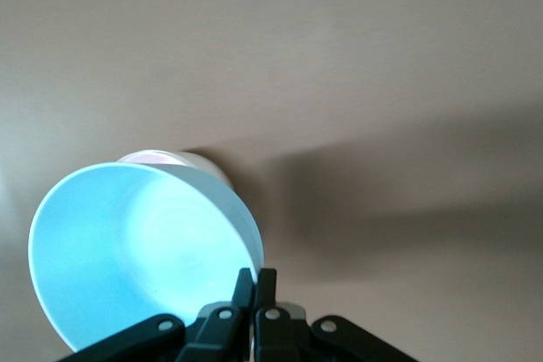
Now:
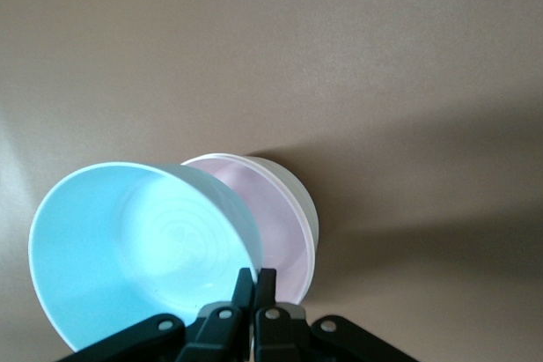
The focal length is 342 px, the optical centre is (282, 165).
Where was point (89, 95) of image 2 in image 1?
[60, 97]
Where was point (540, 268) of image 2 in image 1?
[383, 241]
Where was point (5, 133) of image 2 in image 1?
out of view
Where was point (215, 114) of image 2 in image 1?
[163, 119]
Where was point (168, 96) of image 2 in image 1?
[126, 103]
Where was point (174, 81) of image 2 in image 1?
[131, 91]
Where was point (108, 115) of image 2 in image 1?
[77, 115]
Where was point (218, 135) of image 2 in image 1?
[165, 136]
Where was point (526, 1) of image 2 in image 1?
[372, 58]
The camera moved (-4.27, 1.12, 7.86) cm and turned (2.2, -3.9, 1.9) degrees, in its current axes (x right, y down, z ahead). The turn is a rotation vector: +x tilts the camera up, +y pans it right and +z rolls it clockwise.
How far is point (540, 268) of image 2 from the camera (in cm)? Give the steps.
Same point in image 1: (383, 241)
Lens distortion: small
Corrected for the turn = (383, 241) rotated by (-2.2, 3.9, -1.9) degrees = (413, 253)
Parallax in x = 413 − 540 = -127 px
Pixels from centre = 413 − 282 = 131 px
Depth = (focal length × move right − pixels from centre × move ahead) / parallax = (342 × (-4.27) − 131 × 7.86) / (-127) = (-1460.34 − 1029.66) / (-127) = -2490 / (-127) = 19.6 cm
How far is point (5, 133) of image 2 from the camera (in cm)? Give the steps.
Same point in image 1: out of view, so can't triangulate
Depth by eye ≈ 35.2 cm
